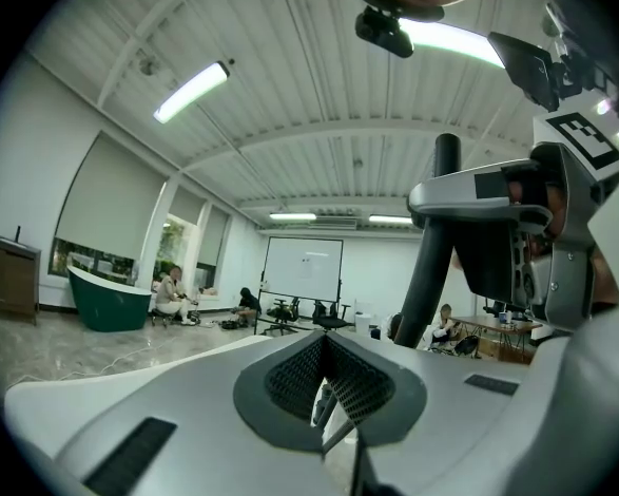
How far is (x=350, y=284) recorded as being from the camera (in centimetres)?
390.9

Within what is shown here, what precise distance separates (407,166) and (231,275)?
14.602ft

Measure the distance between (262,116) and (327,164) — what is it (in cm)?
115.1

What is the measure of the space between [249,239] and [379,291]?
3.86 m

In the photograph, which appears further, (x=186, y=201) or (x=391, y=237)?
(x=391, y=237)

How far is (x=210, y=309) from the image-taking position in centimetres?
326.4

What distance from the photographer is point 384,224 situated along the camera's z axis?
12.805 ft

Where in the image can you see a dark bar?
(436,240)

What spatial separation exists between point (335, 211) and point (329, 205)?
0.68 m

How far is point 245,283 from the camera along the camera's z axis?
439.9cm

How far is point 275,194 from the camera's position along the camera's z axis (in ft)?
10.43

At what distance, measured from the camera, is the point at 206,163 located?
7.245ft

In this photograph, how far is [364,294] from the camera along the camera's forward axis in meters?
3.76

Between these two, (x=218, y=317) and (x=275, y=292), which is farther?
(x=218, y=317)

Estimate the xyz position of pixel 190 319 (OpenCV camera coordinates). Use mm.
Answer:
(-2108, 1220, 2327)

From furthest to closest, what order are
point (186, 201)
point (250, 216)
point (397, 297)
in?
point (250, 216), point (397, 297), point (186, 201)

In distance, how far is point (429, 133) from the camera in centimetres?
120.2

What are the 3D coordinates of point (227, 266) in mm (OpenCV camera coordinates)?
(-2082, 455, 3815)
